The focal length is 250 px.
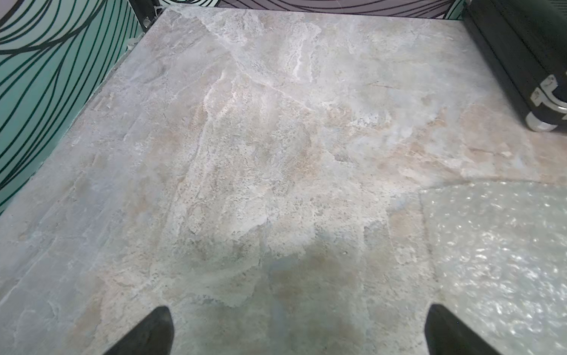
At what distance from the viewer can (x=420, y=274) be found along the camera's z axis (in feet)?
0.525

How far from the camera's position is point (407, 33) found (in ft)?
1.001

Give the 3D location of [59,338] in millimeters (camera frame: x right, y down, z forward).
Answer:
(-133, 89, 163)

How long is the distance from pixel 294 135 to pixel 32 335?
0.213 m

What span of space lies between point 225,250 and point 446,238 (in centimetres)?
15.3

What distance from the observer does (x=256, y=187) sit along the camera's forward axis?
205mm

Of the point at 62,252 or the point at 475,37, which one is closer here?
the point at 62,252

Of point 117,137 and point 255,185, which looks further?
point 117,137

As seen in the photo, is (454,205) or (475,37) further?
(475,37)

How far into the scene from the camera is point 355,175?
203 mm

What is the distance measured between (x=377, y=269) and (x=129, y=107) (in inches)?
10.78

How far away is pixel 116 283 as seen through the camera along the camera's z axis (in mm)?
177

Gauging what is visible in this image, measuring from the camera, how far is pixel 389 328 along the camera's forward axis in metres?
0.148

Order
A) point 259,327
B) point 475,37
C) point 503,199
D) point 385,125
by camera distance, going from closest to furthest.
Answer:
point 259,327 → point 503,199 → point 385,125 → point 475,37

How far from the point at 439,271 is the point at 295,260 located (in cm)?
9.3

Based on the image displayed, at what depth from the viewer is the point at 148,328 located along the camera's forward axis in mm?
84

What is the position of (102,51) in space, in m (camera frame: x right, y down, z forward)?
(-0.227, -0.149, 0.329)

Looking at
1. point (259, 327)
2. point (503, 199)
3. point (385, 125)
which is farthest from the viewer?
point (385, 125)

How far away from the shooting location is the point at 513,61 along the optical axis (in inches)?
8.66

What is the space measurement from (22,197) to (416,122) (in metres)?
0.340

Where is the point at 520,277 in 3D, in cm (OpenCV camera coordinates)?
(14.9, 5.9, 15.2)

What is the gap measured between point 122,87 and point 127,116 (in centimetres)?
4.8

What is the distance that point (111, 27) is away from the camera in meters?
0.343
